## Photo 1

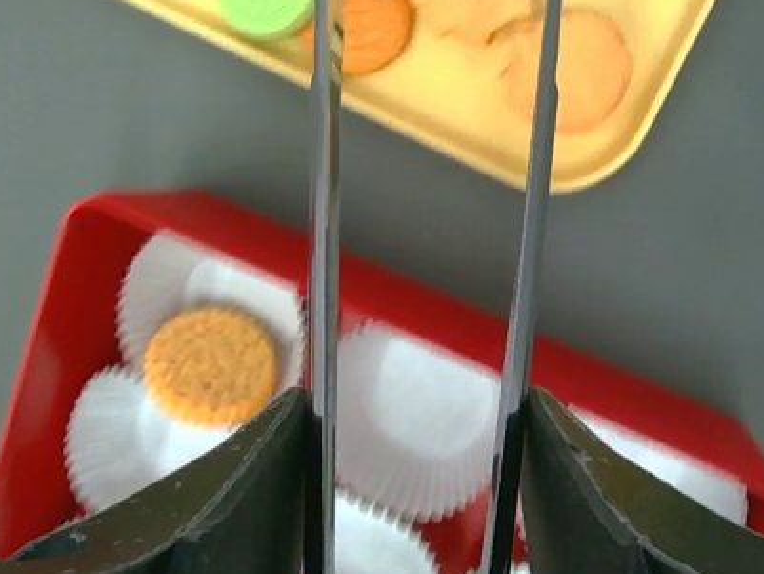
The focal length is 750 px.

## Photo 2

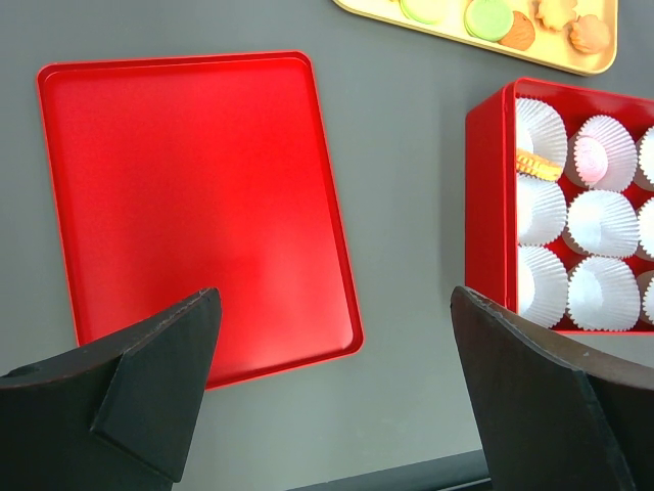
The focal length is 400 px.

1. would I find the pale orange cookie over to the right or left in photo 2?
Right
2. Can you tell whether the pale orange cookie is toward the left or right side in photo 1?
Left
